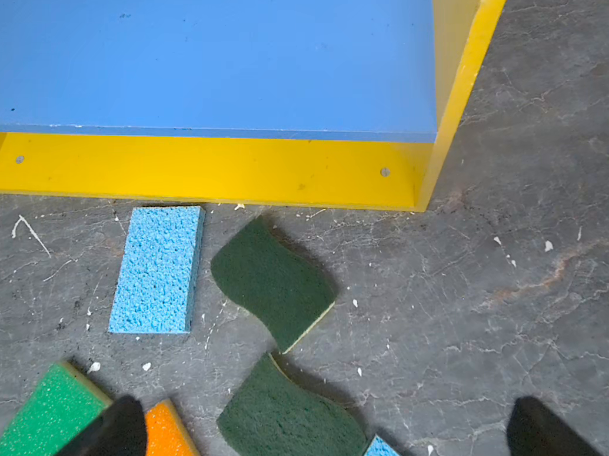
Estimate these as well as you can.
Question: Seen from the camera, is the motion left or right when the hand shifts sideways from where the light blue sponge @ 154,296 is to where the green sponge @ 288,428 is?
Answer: right

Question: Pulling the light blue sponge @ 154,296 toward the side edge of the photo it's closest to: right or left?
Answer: left

